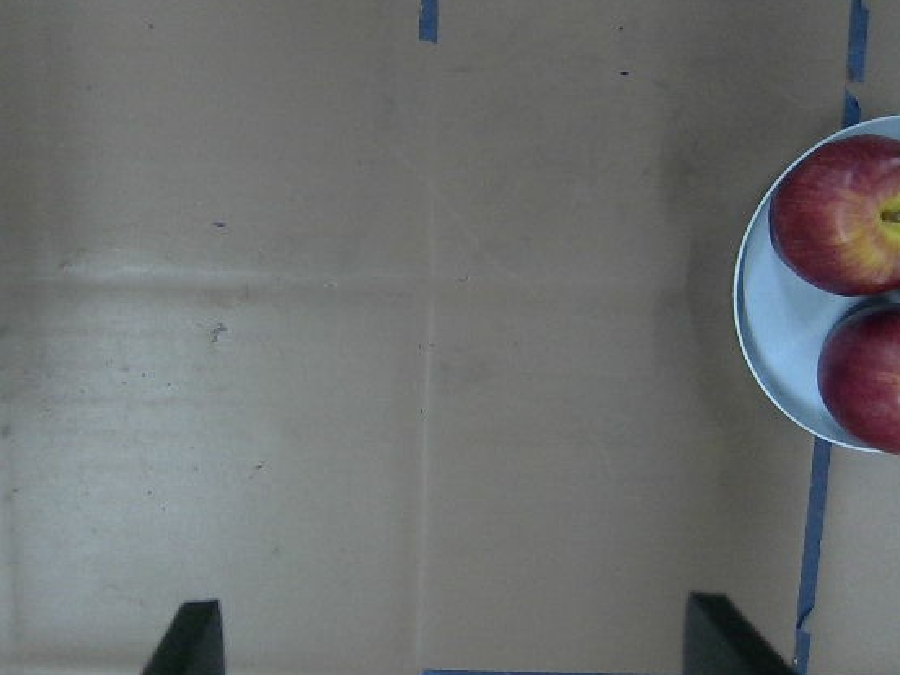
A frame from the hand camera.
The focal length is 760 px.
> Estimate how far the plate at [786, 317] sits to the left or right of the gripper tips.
8.1 inches right
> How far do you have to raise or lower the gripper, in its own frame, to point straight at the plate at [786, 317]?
1.8 inches up
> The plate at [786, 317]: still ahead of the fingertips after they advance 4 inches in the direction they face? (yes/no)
Yes
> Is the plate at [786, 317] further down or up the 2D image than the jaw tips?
Up
